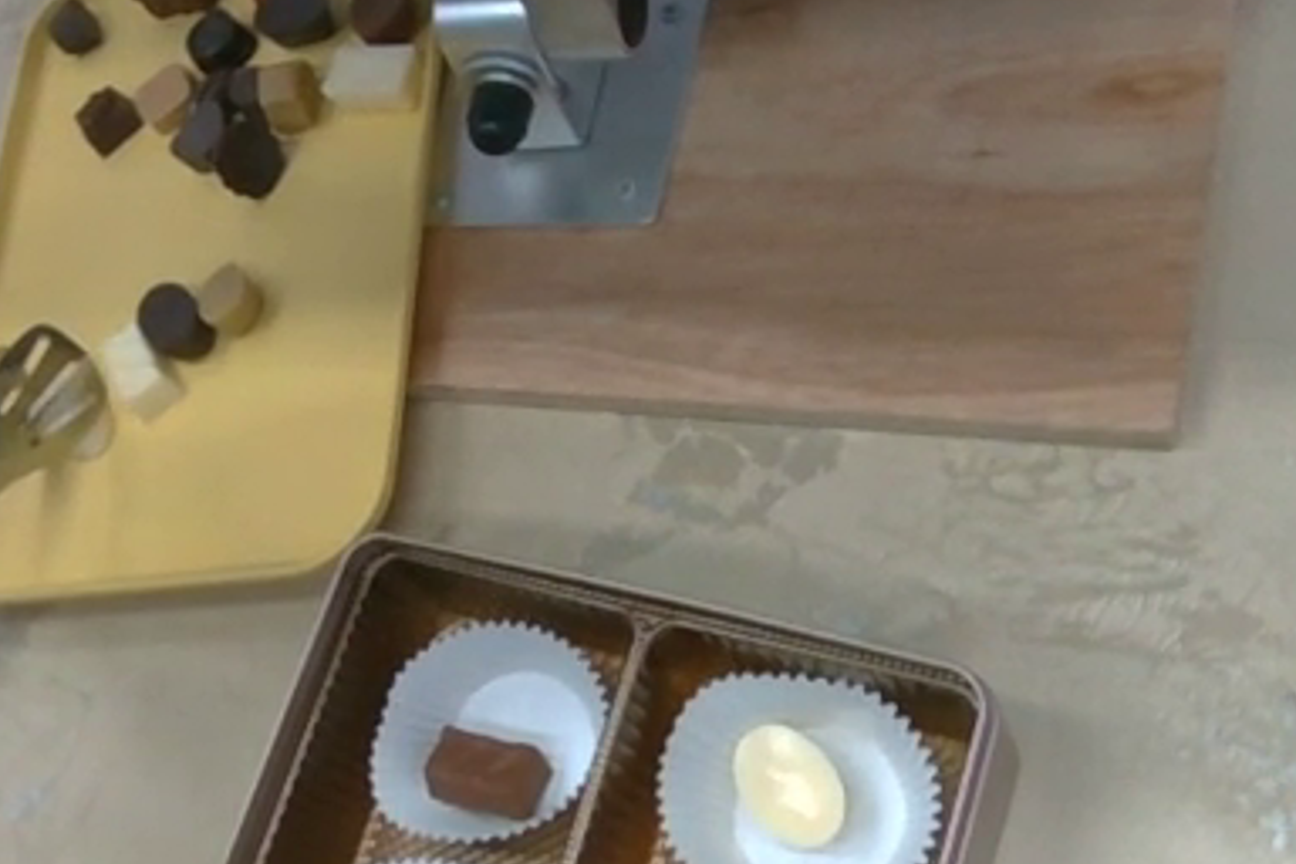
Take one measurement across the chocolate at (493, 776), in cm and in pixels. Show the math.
Real span ~ 3.7 cm
Edges: (430, 762), (545, 789)
Span in pixels = sqrt((545 - 430)**2 + (789 - 762)**2) = 118 px
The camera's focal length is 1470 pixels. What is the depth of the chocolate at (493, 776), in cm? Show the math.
Depth = focal length * real span / span in pixels = 1470 * 3.7 / 118 = 46.1 cm
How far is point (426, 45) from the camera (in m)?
0.564
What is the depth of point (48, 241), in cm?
63.3
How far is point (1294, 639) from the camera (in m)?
0.388
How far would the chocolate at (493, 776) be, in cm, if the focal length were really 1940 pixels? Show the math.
Depth = focal length * real span / span in pixels = 1940 * 3.7 / 118 = 60.8 cm
